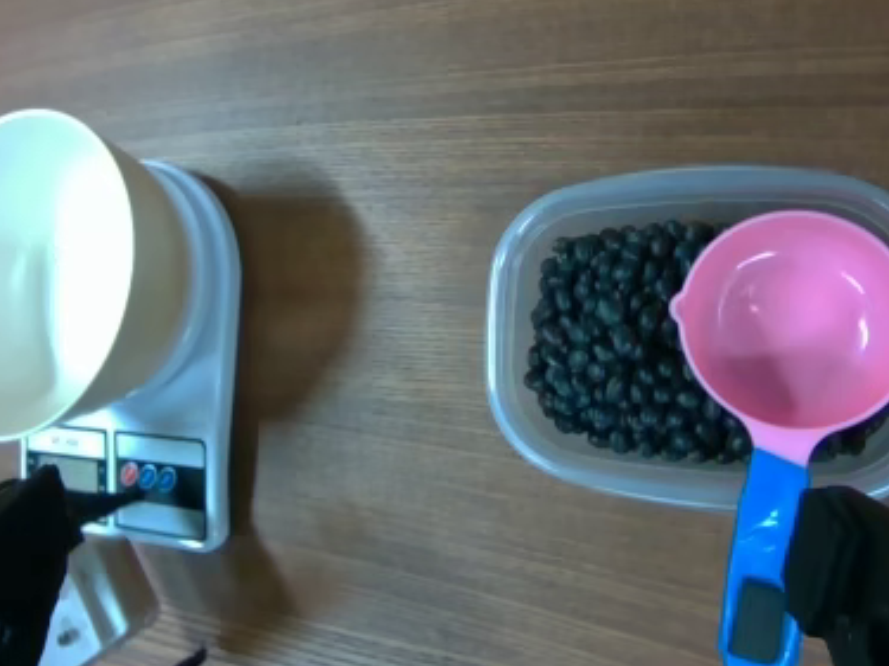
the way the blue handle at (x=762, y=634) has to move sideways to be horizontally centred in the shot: left.
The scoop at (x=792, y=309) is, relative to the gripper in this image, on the right.
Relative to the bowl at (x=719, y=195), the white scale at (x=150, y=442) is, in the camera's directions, 26.7 cm left, 13.0 cm down and 14.4 cm forward.
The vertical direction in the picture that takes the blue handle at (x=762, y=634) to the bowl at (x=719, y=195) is up.
